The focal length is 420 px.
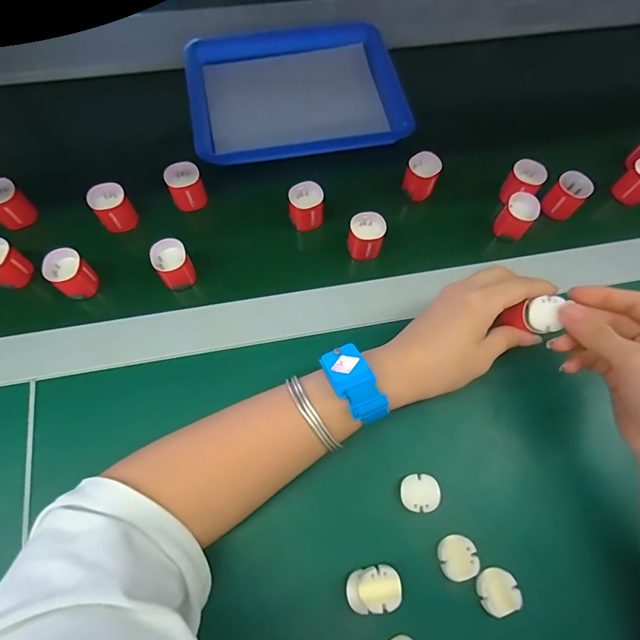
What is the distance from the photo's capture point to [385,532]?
29.2 cm

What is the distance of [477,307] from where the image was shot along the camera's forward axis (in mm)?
273

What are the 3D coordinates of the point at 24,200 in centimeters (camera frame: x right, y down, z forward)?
(-26.9, -10.9, 38.5)

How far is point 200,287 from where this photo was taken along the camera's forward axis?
0.403 metres

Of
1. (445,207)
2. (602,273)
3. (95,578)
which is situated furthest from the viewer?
(445,207)

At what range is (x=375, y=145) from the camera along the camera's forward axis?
0.436 m

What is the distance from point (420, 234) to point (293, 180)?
145 millimetres

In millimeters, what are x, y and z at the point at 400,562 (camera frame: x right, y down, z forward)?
(56, 166, 286)

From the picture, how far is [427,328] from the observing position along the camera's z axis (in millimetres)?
281

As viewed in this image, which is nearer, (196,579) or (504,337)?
(196,579)

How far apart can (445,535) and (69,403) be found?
0.298 meters

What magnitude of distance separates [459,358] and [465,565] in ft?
0.467

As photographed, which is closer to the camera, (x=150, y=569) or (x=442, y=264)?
(x=150, y=569)

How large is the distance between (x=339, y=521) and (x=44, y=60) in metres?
1.018

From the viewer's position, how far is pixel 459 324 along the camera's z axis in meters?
0.274

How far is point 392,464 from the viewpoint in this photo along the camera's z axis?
0.306m

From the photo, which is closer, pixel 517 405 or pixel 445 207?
pixel 517 405

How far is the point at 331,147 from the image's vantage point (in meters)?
0.430

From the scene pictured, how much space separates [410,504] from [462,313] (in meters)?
0.141

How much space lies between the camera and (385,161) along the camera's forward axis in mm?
442

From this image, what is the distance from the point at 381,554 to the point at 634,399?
19.2 centimetres

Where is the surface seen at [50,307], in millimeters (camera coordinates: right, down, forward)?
(-252, -12, 395)

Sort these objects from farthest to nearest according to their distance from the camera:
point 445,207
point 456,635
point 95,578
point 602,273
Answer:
point 445,207
point 602,273
point 456,635
point 95,578
